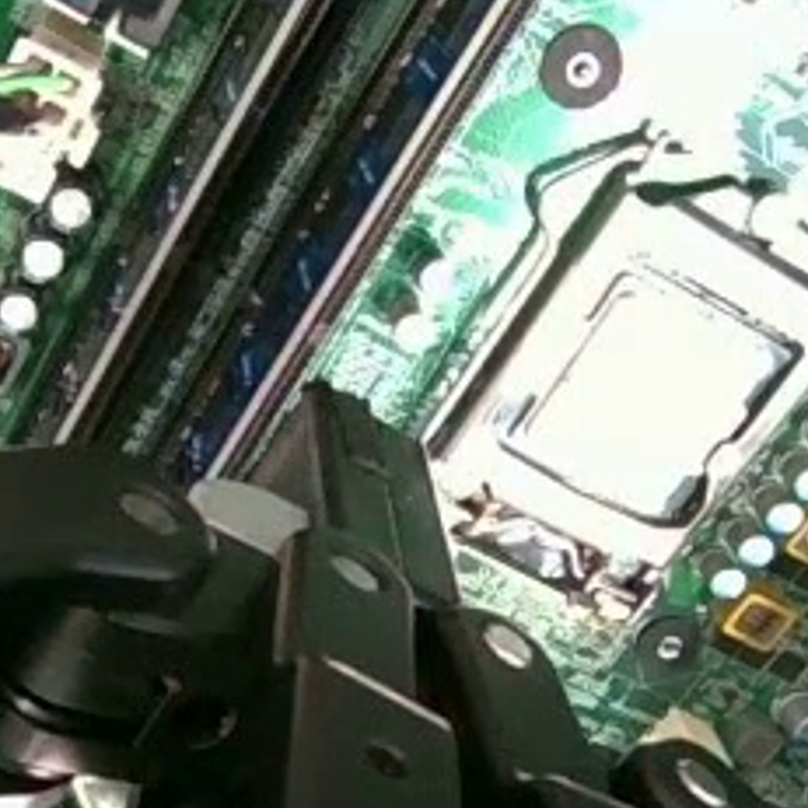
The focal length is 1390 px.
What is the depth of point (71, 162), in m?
0.184
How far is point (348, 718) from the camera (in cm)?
9.8
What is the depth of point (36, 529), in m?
0.107
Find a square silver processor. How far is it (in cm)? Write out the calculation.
Pixel: (638, 383)
Edges: (532, 519), (747, 238)
Size in pixels = sqrt((747 - 532)**2 + (519 - 238)**2) = 354 px
Physical size ~ 5.5 cm
Distance from the camera = focal length * physical size / size in pixels = 1390 * 5.5 / 354 = 21.6 cm
